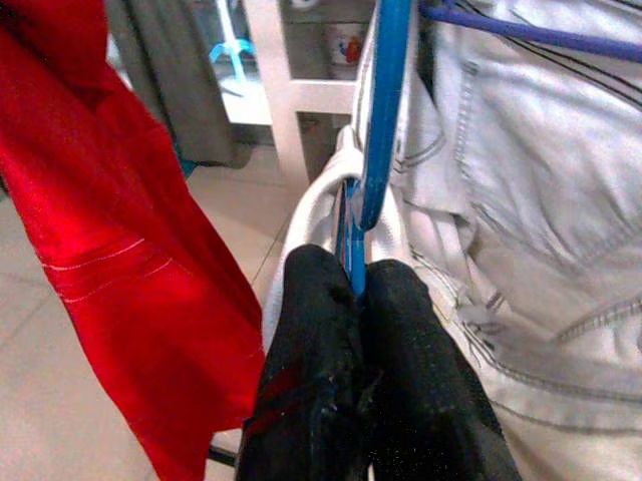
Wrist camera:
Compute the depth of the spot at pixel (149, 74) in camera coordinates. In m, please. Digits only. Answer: 1.038
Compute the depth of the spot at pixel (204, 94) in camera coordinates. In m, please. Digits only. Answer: 1.056
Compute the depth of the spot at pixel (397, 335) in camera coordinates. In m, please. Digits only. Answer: 0.068
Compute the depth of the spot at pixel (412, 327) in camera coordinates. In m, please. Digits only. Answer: 0.069
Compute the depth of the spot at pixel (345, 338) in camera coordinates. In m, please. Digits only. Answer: 0.064
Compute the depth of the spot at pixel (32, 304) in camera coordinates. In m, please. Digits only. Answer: 0.948
